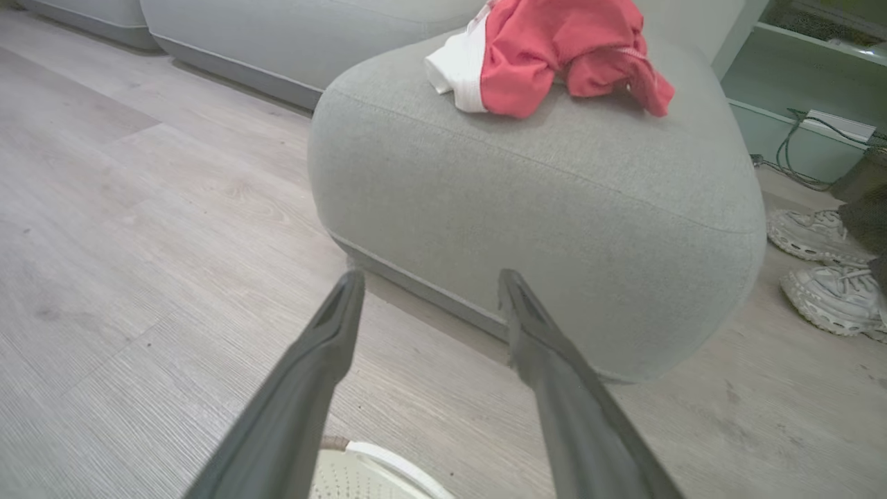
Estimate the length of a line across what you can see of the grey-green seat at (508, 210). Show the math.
Physical size ≈ 57.4 cm
Edge pixels: (323, 225), (760, 191)
Size in the image = √((760 − 323)² + (225 − 191)²) = 438 px
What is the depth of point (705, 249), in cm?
32.5
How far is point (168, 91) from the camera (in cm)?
112.5
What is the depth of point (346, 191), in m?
0.491
